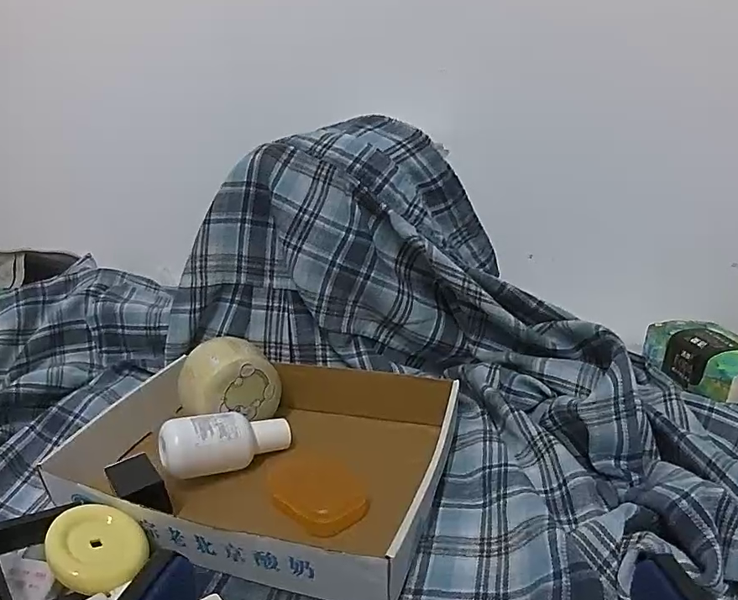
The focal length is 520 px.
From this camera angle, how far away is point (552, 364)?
37.4cm

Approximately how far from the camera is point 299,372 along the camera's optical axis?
398mm

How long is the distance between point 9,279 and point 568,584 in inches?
29.63

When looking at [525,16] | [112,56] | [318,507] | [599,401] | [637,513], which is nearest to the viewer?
[637,513]

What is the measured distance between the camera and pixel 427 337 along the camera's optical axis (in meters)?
0.44

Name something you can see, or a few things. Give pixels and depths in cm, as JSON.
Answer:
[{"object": "plaid cloth", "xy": [346, 249], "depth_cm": 41.6}, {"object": "tissue pack", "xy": [715, 362], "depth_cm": 37.0}, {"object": "cardboard tray", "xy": [399, 565], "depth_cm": 21.0}]

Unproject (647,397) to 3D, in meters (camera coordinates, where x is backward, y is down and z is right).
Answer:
(-0.335, 0.064, 0.205)

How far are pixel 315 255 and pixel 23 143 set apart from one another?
57.6 cm

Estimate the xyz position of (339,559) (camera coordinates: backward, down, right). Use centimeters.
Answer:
(-20.5, 11.2, -1.4)

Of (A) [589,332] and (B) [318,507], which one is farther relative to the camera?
(A) [589,332]

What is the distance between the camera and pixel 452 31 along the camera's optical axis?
48.8 centimetres

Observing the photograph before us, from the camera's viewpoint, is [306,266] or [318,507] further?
[306,266]

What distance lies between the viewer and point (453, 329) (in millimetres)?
441

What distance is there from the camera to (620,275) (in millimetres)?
522

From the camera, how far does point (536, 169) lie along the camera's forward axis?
1.684 feet

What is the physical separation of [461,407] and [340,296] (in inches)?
5.24

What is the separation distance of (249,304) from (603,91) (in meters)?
0.41

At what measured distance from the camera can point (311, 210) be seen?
0.42m
